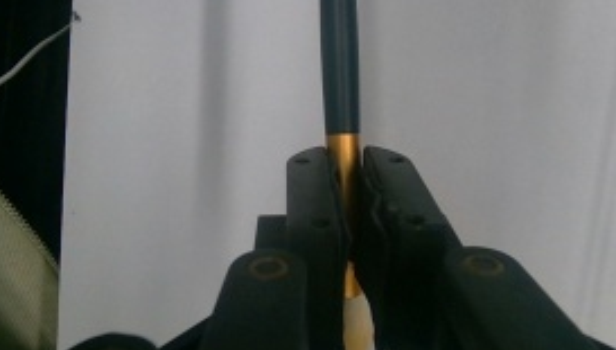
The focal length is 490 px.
[INFO] pixel (303, 249) camera depth: 7.5 centimeters.
[INFO] camera range to pixel (346, 37): 8.9 centimeters.
[INFO] camera proximity pixel (303, 276) vs pixel (450, 132): Pixel (303, 276).
[INFO] estimated depth of pixel (276, 184): 17.7 centimeters.
[INFO] pixel (179, 317) z-depth: 18.1 centimeters.
[INFO] pixel (206, 177) z distance from camera: 17.4 centimeters.
